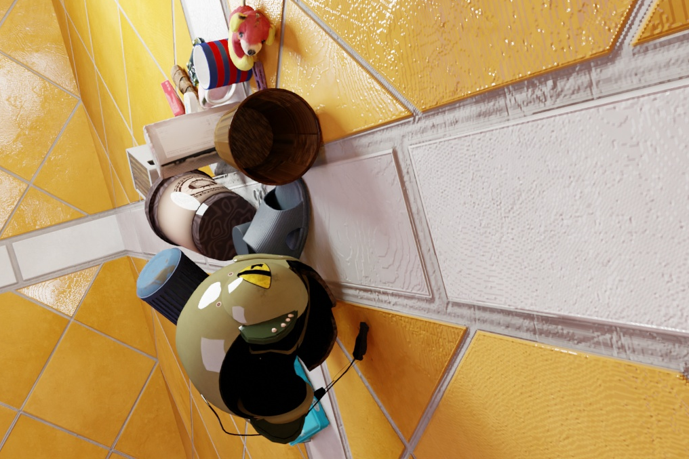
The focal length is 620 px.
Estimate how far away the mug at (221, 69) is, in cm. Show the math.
Opposite edges: (221, 39), (221, 105)
Physical span ≈ 11.0 cm
Apparent span = 105 - 39 = 66 px
Depth = focal length · physical span / apparent span = 620 · 11.0 / 66 = 103.3 cm
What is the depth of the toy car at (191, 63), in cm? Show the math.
Opposite edges: (199, 37), (193, 84)
Physical span ≈ 9.1 cm
Apparent span = √((199 - 193)² + (84 - 37)²) = 47 px
Depth = focal length · physical span / apparent span = 620 · 9.1 / 47 = 120.0 cm
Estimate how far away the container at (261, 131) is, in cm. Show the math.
Opposite edges: (213, 136), (322, 136)
Physical span ≈ 16.2 cm
Apparent span = 322 - 213 = 109 px
Depth = focal length · physical span / apparent span = 620 · 16.2 / 109 = 92.1 cm
